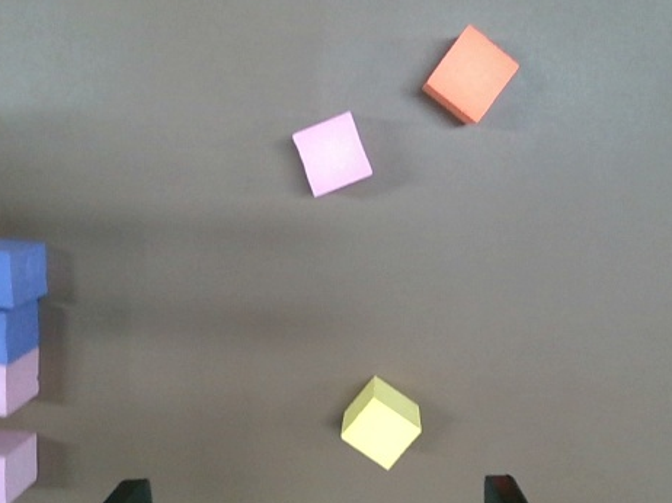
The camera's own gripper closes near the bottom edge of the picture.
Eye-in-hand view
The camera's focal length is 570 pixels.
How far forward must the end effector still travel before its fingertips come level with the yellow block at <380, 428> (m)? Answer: 0.416 meters from the fingertips.
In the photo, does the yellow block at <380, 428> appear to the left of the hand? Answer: nope
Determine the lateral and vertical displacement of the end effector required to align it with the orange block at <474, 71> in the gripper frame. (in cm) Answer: Aligning the claw with the orange block at <474, 71> in the gripper frame takes 11.9 centimeters right and 20.6 centimeters up.
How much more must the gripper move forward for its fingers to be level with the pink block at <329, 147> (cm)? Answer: About 37.5 centimeters.
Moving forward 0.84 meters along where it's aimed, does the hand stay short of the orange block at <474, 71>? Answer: nope
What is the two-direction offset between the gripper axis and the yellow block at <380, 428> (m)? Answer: To line the gripper up with the yellow block at <380, 428> in its own frame, it should move 0.039 meters right and 0.144 meters down.
